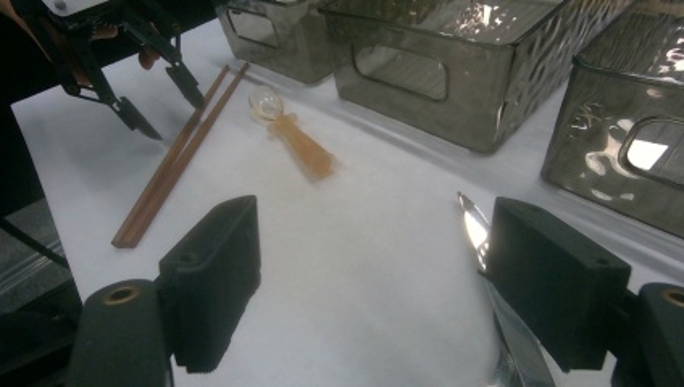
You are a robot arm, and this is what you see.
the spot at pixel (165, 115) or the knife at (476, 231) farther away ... the spot at pixel (165, 115)
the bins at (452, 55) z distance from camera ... 20.3 cm
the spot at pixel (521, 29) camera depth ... 34.4 cm
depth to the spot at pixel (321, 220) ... 22.0 cm
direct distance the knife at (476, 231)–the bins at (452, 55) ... 10.2 cm
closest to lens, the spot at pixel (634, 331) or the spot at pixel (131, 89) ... the spot at pixel (634, 331)
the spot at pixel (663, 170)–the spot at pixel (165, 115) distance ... 37.9 cm
